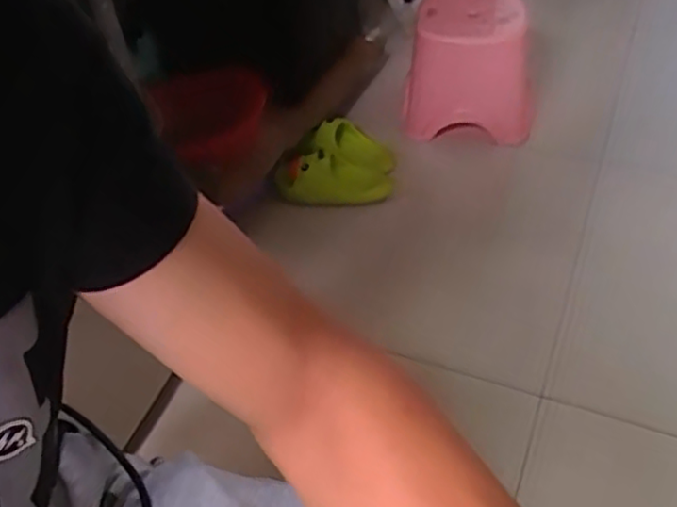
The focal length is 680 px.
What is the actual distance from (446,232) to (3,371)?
61.39 inches

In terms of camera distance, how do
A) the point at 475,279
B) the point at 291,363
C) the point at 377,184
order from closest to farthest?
the point at 291,363
the point at 377,184
the point at 475,279

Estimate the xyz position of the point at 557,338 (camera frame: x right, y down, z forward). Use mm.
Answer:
(508, 198, 1582)

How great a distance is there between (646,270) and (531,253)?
0.876 ft

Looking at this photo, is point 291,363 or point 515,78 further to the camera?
point 515,78

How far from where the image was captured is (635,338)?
57.93 inches

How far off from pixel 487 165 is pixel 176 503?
51.61 inches

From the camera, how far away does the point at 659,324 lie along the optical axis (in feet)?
4.749

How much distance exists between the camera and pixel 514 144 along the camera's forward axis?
149.8 centimetres

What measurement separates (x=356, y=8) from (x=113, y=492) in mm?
1390

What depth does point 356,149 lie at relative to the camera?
1.406 metres

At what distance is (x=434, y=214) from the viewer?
1.701 meters

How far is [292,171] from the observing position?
1.351m

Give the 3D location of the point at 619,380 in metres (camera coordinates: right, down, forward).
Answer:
(0.607, 0.274, 1.476)

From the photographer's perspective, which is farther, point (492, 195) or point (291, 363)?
point (492, 195)

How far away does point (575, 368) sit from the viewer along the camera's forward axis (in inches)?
60.61

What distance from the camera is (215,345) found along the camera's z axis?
0.292m

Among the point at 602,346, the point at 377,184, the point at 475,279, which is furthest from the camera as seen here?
the point at 475,279

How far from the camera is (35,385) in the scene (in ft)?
0.882

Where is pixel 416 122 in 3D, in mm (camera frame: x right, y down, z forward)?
(177, -298, 1555)

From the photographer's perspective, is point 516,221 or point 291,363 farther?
point 516,221

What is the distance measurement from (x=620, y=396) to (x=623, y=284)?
0.243 meters

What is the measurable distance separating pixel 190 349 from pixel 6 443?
0.078 metres
